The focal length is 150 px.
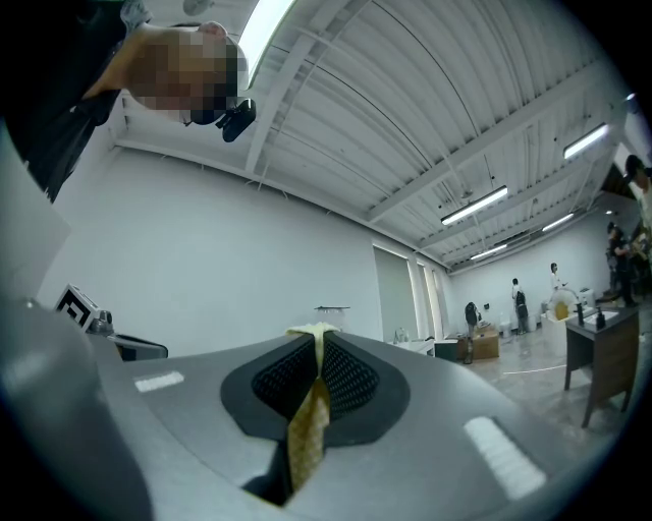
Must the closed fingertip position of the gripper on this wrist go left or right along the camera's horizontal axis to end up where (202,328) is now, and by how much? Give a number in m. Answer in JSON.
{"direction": "left", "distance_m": 1.005}

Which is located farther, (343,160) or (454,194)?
(454,194)

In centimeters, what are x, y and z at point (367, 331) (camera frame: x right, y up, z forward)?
(53.2, -93.4, 186.5)

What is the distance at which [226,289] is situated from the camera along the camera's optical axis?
1211mm

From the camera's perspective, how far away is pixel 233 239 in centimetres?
139.1

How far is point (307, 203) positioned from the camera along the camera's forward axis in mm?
2115

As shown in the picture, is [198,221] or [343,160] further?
[343,160]

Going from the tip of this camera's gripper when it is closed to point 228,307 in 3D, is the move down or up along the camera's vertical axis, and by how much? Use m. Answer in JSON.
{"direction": "down", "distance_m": 0.364}

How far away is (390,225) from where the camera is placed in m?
2.841

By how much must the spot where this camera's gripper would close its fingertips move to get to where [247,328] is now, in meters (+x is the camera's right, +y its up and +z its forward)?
(-0.682, -0.544, 1.083)

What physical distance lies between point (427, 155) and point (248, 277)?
2413mm

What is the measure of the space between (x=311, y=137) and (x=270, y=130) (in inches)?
16.93

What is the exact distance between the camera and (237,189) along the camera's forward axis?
159.1 centimetres

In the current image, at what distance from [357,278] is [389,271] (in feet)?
3.574

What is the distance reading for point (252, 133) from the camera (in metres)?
1.258

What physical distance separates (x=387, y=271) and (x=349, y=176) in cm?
183.2

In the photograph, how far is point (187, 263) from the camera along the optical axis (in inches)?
42.82

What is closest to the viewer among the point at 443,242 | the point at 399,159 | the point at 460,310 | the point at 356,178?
the point at 399,159

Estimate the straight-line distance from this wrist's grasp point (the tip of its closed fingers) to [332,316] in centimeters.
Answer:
130.7

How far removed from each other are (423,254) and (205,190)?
4.763 meters

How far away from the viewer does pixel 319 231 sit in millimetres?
2041

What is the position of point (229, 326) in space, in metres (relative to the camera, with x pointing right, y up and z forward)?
(-0.817, -0.564, 1.120)

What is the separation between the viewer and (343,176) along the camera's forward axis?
6.069 ft

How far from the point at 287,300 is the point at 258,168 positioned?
154.7cm

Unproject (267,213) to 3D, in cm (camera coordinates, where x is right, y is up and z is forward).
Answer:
(-69.2, 54.7, 170.5)

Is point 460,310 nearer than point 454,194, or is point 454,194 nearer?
point 454,194

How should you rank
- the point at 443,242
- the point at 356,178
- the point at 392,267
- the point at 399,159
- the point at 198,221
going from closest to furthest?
the point at 198,221 < the point at 399,159 < the point at 356,178 < the point at 392,267 < the point at 443,242
